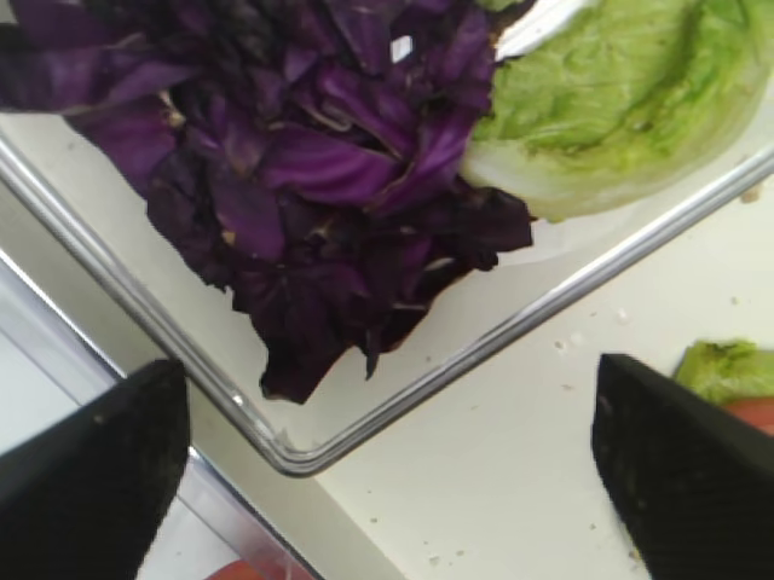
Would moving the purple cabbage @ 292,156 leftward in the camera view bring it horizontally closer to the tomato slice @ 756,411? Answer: No.
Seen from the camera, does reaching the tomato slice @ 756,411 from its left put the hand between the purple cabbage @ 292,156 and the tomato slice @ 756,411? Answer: Yes.
